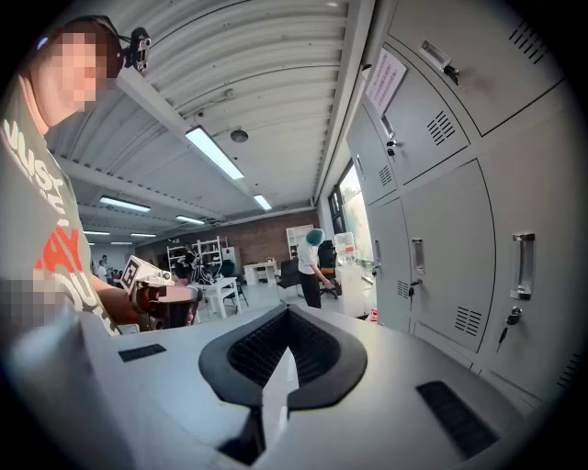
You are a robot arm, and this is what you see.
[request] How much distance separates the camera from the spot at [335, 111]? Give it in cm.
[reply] The spot at [335, 111] is at a depth of 135.1 cm.
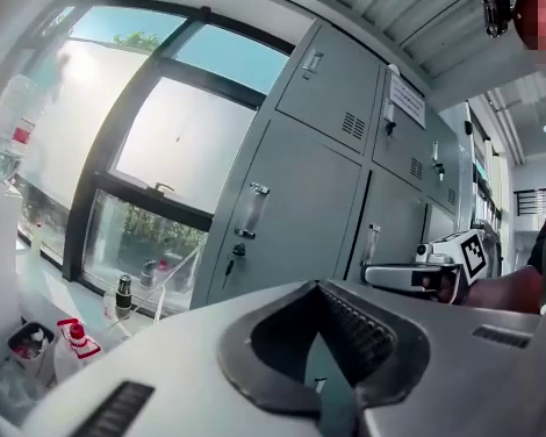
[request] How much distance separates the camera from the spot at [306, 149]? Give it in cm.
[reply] The spot at [306, 149] is at a depth of 37.3 cm.
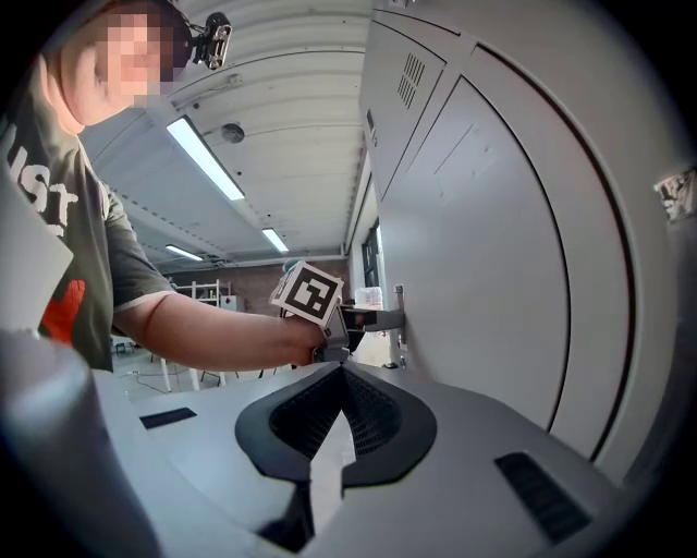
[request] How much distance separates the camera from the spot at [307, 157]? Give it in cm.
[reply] The spot at [307, 157] is at a depth of 170.9 cm.
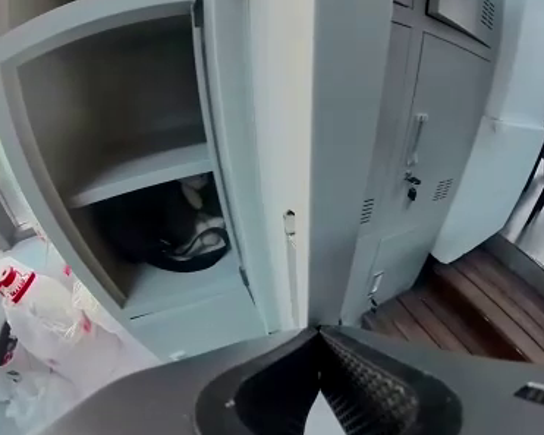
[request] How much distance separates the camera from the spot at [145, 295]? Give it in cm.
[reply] The spot at [145, 295] is at a depth of 41.4 cm.
